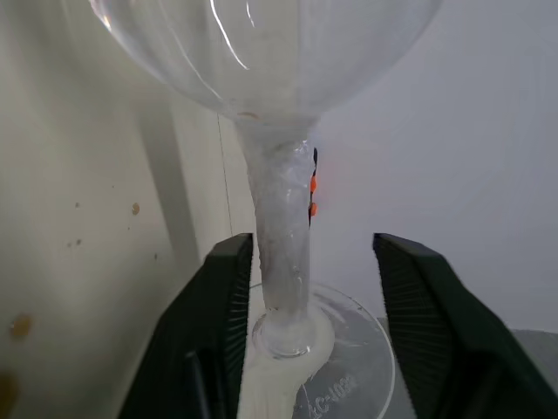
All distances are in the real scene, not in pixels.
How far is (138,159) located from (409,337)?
9.2cm

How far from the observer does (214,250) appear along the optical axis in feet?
0.270

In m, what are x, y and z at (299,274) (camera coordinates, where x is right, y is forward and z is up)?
(0.008, 0.108, -0.021)

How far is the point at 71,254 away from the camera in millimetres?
84

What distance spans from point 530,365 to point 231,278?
5.8 cm

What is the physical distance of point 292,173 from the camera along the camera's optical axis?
0.092m

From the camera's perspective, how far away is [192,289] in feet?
0.232

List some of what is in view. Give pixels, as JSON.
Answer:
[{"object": "wine glass", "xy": [281, 215]}]

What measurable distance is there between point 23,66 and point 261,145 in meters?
0.054

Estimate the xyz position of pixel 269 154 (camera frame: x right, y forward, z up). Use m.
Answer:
(-0.001, 0.091, 0.014)

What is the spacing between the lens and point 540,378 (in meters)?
0.061

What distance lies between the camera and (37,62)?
0.250 ft

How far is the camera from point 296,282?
108 mm

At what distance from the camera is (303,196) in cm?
9.4
